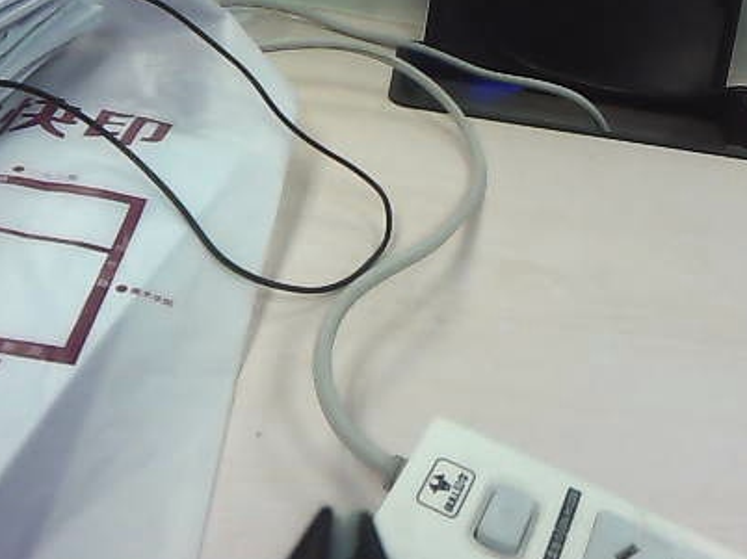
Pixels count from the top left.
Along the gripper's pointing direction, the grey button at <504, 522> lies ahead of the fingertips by 9.5 cm.
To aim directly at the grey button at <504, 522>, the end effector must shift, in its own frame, down.
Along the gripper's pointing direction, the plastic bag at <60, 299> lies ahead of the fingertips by 17.5 cm.
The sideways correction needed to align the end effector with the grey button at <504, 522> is 3.0 cm right.
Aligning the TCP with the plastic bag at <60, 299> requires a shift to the left.
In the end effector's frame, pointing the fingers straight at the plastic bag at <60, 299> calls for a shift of 12.1 cm left and 9.9 cm down.
